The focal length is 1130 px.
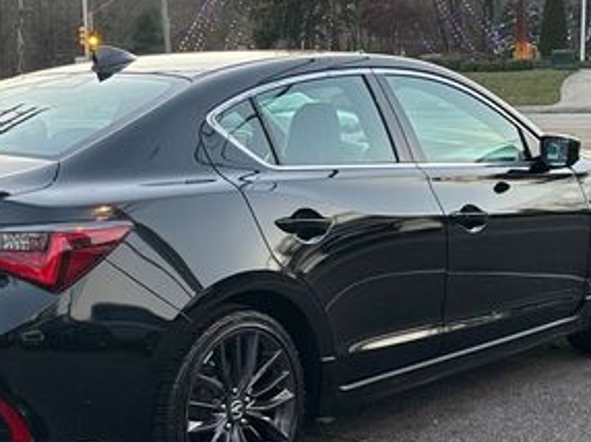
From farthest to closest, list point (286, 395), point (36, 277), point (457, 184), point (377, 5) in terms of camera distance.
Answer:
point (377, 5), point (457, 184), point (286, 395), point (36, 277)

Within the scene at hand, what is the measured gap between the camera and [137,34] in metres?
69.4

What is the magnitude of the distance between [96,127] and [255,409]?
1174 mm

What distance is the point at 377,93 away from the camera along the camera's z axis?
4869 mm

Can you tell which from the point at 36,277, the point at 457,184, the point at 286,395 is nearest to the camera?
the point at 36,277

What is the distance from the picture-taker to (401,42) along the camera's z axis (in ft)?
223

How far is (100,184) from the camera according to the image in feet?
12.3

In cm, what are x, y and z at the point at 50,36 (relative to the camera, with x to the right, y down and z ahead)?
(-1694, -1278, 7827)

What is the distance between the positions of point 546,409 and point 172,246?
7.52 ft

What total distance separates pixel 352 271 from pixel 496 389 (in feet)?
4.99

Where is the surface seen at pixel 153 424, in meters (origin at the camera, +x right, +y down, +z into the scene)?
(-0.47, 0.67, 3.70)

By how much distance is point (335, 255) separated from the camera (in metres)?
4.31

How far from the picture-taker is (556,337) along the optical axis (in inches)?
223

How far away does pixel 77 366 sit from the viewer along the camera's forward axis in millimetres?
3492

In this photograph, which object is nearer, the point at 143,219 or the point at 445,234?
the point at 143,219

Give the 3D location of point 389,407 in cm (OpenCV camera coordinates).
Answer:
(44, 87, 527)

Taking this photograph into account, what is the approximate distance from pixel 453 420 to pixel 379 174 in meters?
1.23

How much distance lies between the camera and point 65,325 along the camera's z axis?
346 cm

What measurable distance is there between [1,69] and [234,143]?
77.9 metres

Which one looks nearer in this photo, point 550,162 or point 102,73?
point 102,73

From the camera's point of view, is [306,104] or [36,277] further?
[306,104]

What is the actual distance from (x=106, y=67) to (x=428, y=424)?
2.09 m

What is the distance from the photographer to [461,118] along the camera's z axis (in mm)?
5270
